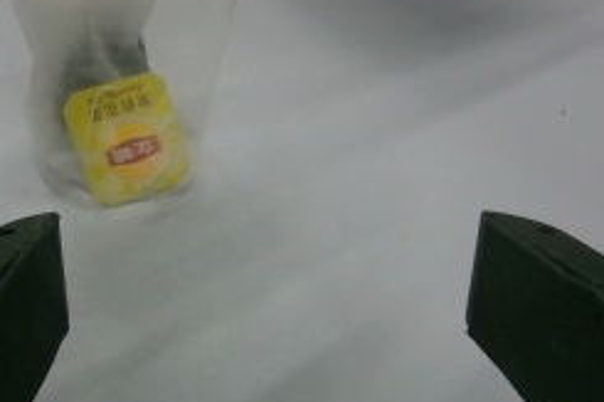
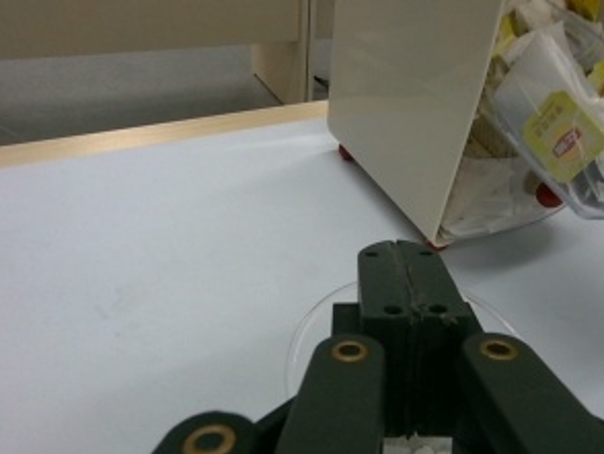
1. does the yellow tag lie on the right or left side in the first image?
Left.
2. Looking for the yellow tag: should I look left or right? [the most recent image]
Right.
